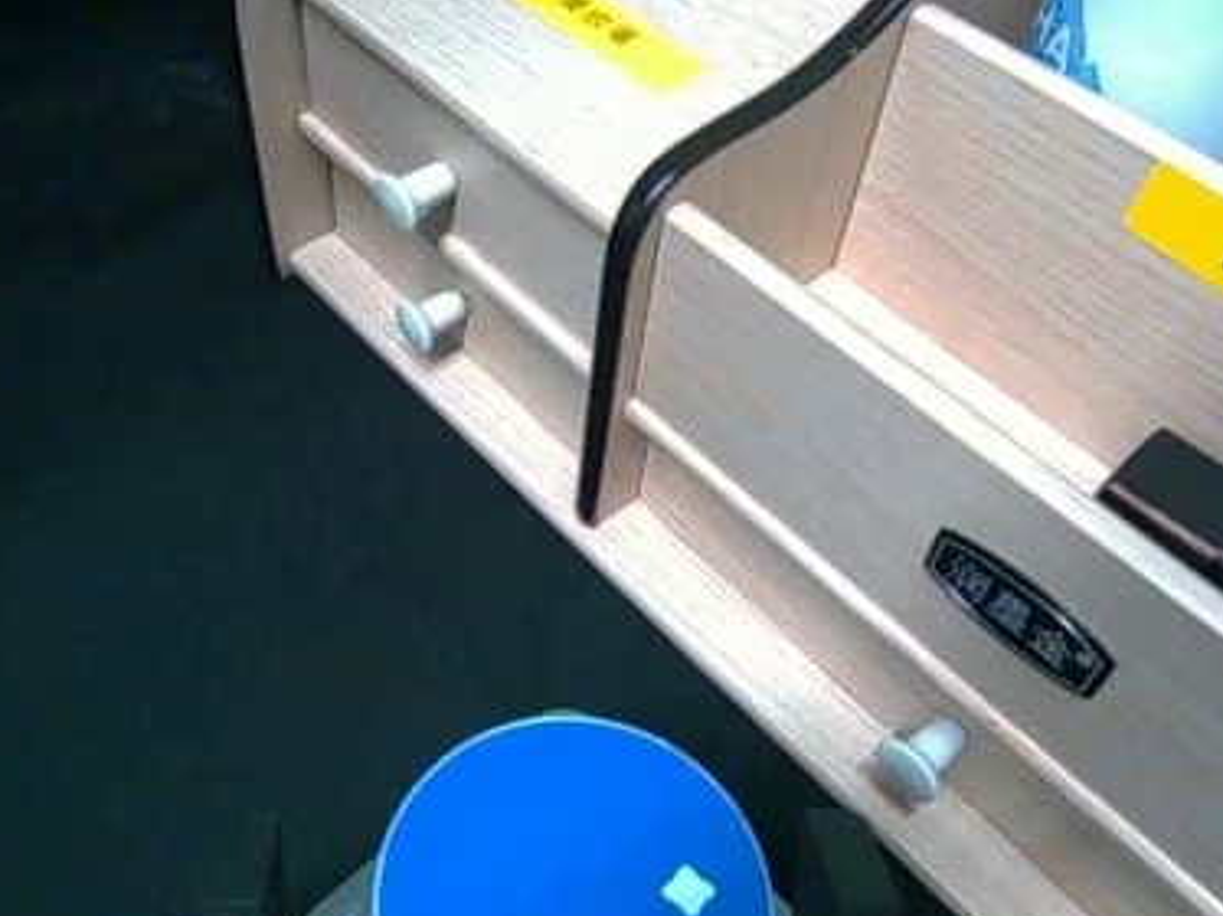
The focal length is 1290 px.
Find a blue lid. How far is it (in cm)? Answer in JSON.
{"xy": [573, 901], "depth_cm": 17.1}
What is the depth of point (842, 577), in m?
0.21
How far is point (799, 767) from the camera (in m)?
0.24
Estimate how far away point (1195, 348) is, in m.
0.20
